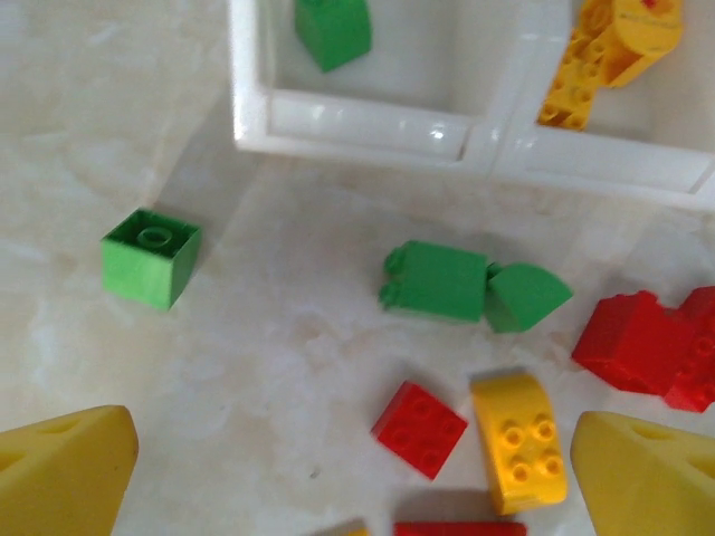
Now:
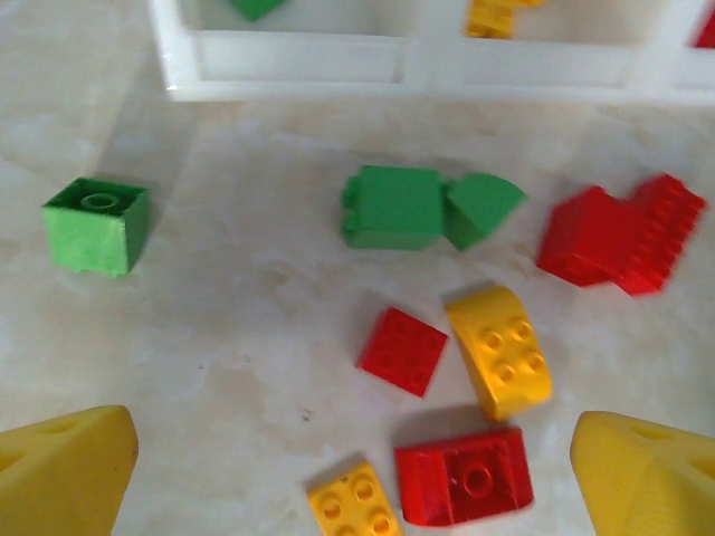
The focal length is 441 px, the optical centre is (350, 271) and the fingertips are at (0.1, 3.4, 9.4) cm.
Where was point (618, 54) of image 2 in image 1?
[697, 160]
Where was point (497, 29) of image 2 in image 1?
[573, 112]
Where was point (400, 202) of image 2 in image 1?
[441, 282]
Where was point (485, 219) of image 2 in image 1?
[524, 311]
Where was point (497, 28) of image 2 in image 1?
[573, 110]
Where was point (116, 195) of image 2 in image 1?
[171, 231]
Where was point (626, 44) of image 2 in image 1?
[707, 151]
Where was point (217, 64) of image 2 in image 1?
[285, 122]
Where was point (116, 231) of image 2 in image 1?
[165, 270]
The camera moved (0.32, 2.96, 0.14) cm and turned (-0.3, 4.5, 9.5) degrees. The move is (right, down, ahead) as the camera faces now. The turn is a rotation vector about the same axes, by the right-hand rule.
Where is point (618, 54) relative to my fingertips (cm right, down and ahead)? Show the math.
Match in image 1: (697, 160)
Lens distortion: small
Without the rotation = (697, 160) rotated by (0.3, -4.5, -9.5) degrees = (623, 113)
Disparity in y = 113 - 54 = 59 px
Pixels from centre = 113 - 271 = -158 px
Depth = (focal length · move down - pixels from centre · move ahead) / disparity = (441 · 2.96 - (-158) · 0.14) / 59 = (1305.36 - (-22.12)) / 59 = 1327.48 / 59 = 22.5 cm
Right of the camera ≈ 13.9 cm
Down from the camera ≈ -11.3 cm
Offset = (right, down, depth) - fingertips = (13.9, -11.3, 22.5) - (0.1, 3.4, 9.4) = (13.8, -14.7, 13.1) cm
Between the fingers? no
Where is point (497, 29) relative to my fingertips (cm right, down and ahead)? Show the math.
Match in image 1: (573, 112)
Lens distortion: small
Without the rotation = (573, 112) rotated by (0.3, -4.5, -9.5) degrees = (504, 84)
Disparity in y = 84 - 29 = 55 px
Pixels from centre = 84 - 271 = -187 px
Depth = (focal length · move down - pixels from centre · move ahead) / disparity = (441 · 2.96 - (-187) · 0.14) / 55 = (1305.36 - (-26.18)) / 55 = 1331.54 / 55 = 24.2 cm
Right of the camera ≈ 8.2 cm
Down from the camera ≈ -13.5 cm
Offset = (right, down, depth) - fingertips = (8.2, -13.5, 24.2) - (0.1, 3.4, 9.4) = (8.1, -16.9, 14.8) cm
Between the fingers? no
